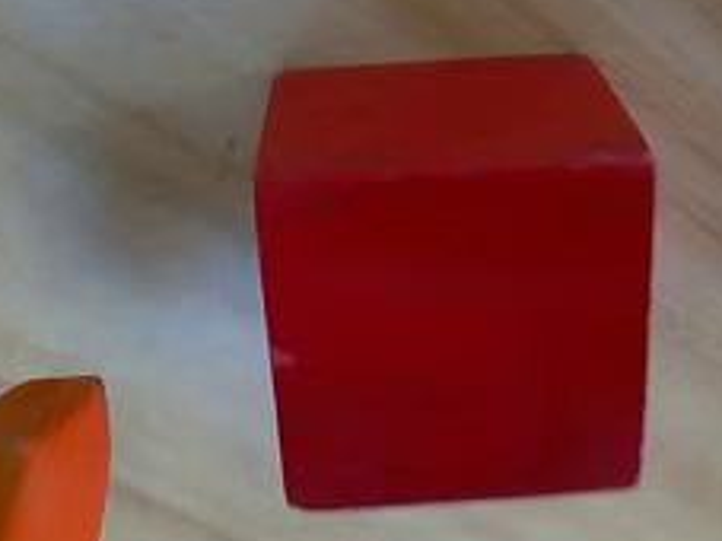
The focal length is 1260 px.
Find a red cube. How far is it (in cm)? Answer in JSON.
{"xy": [453, 208], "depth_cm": 12.4}
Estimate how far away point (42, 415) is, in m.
0.125
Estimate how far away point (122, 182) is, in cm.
16.5
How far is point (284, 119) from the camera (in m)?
0.140
